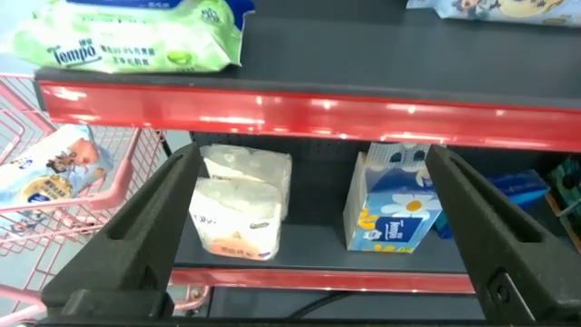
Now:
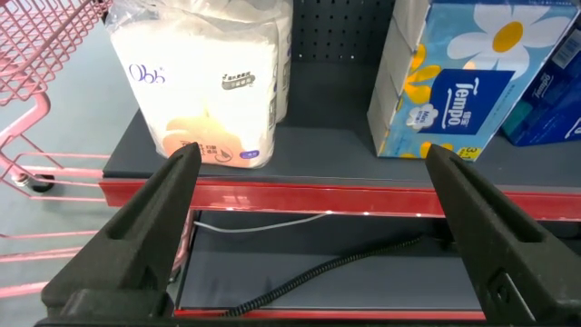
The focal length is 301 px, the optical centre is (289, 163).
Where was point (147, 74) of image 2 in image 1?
[205, 220]
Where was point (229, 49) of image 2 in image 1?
[254, 212]
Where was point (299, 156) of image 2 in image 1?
[296, 250]
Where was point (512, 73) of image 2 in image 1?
[421, 218]
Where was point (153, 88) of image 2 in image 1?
[208, 225]
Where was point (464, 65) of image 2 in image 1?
[392, 215]
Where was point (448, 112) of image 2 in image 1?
[388, 232]
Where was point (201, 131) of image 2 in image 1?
[235, 243]
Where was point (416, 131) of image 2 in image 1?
[369, 240]
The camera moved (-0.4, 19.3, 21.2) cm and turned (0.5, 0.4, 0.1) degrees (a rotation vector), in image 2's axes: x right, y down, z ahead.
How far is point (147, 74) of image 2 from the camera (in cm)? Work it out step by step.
In image 1: (205, 220)
Lens distortion: small
Without the rotation = (205, 220) rotated by (-0.5, -0.4, -0.1) degrees = (203, 223)
Parallax in y = 223 - 74 = 149 px
Pixels from centre = 223 - 163 = 60 px
Depth = (focal length * move down - pixels from centre * move ahead) / parallax = (301 * 19.3 - 60 * 21.2) / 149 = (5809.3 - 1272) / 149 = 4537.3 / 149 = 30.5 cm
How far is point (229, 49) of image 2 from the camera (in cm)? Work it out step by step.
In image 1: (254, 212)
Lens distortion: small
Without the rotation = (254, 212) rotated by (-0.5, -0.4, -0.1) degrees = (252, 215)
Parallax in y = 215 - 49 = 166 px
Pixels from centre = 215 - 163 = 52 px
Depth = (focal length * move down - pixels from centre * move ahead) / parallax = (301 * 19.3 - 52 * 21.2) / 166 = (5809.3 - 1102.4) / 166 = 4706.9 / 166 = 28.4 cm
